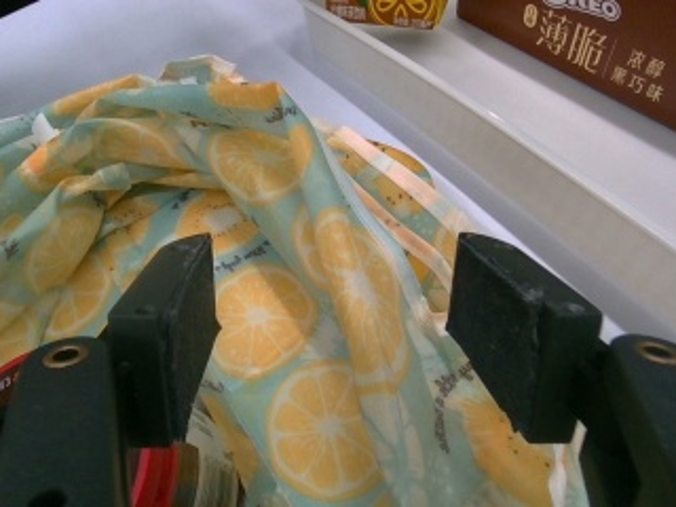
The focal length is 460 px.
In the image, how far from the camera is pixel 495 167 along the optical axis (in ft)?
0.687

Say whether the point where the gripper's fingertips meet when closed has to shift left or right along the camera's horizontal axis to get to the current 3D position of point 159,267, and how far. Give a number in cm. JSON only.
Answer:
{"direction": "left", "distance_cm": 3.5}

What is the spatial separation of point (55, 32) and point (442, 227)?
391mm

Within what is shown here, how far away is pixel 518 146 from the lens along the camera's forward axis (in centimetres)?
18.7

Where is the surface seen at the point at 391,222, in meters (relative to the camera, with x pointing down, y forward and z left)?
(-0.012, 0.181, -0.021)

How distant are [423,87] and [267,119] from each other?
0.086 m

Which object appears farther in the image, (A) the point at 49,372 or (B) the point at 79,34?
(B) the point at 79,34

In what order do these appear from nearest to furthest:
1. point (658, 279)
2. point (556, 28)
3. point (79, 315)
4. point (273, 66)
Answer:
point (658, 279)
point (79, 315)
point (556, 28)
point (273, 66)

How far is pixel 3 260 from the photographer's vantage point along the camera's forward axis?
0.585 ft

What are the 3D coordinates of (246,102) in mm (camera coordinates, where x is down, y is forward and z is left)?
(-56, 167, 34)

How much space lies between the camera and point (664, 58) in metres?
0.204

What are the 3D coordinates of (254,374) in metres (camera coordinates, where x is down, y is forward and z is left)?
(0.050, 0.186, 0.034)

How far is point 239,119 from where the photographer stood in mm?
179

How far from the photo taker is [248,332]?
195 millimetres

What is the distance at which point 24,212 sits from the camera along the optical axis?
200mm

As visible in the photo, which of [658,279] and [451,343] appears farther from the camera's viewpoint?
[658,279]

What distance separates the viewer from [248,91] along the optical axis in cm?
16.3

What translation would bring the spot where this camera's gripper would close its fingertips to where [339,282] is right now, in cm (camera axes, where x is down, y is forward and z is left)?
(-0.1, 0.8, 0.1)

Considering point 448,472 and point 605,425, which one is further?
point 448,472

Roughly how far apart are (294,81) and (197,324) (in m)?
0.237

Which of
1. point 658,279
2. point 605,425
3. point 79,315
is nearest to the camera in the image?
point 605,425

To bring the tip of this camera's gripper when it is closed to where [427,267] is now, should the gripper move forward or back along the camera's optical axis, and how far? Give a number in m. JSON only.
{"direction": "forward", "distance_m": 0.055}

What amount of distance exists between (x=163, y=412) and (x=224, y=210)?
17.7cm

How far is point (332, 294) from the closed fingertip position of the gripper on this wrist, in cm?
1.1

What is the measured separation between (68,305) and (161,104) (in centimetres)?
11.1

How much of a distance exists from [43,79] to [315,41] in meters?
0.219

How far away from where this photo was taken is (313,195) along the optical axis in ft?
0.442
